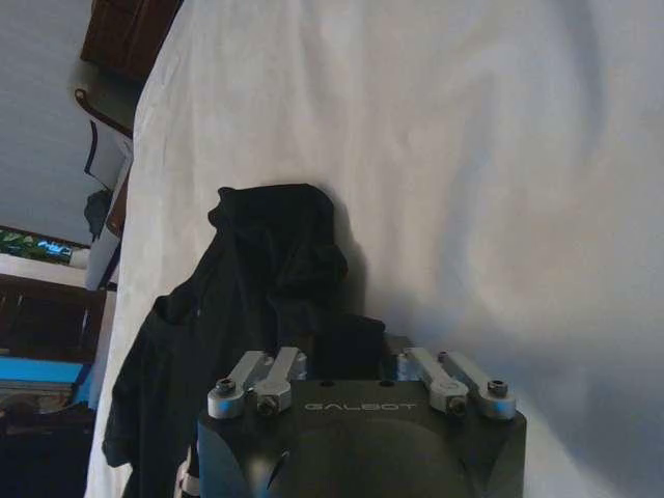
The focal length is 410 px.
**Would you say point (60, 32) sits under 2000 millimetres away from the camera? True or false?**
False

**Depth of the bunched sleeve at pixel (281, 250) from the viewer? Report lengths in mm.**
295 millimetres

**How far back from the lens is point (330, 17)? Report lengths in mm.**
343 millimetres

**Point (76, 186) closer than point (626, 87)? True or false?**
False

